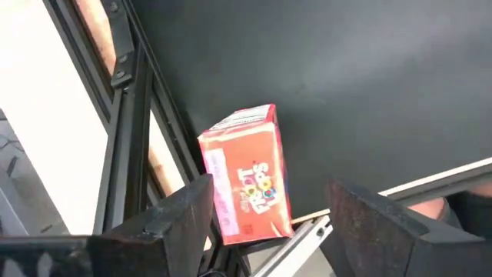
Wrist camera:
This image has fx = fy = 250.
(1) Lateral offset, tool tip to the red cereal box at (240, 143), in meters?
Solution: left: 0.014
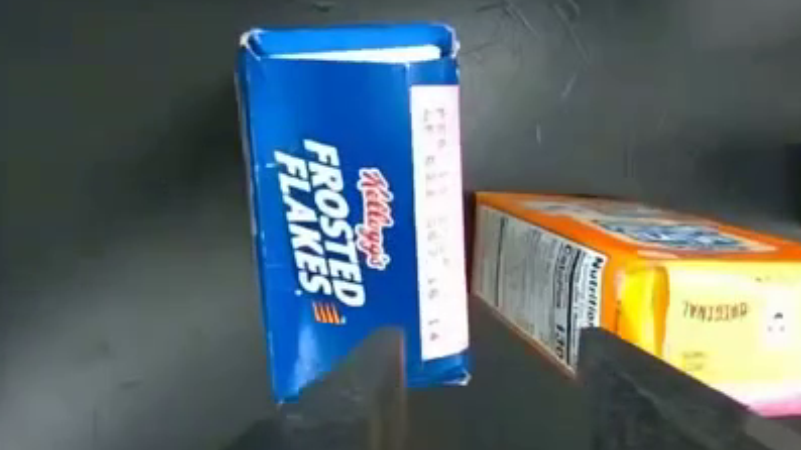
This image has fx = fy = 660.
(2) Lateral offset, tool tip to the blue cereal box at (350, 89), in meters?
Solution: left: 0.024
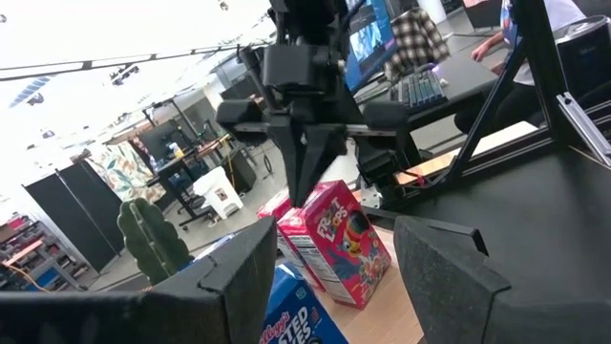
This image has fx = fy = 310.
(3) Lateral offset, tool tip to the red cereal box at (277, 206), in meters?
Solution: left: 0.046
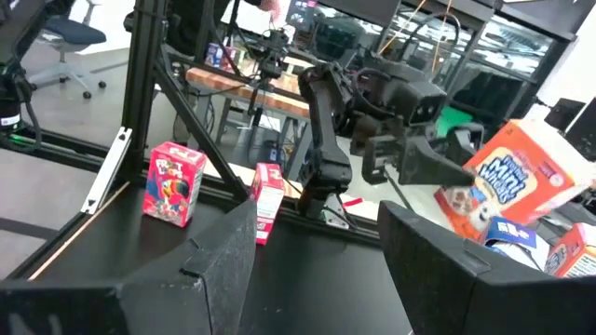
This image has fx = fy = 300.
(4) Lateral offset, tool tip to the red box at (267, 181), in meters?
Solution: left: 0.056
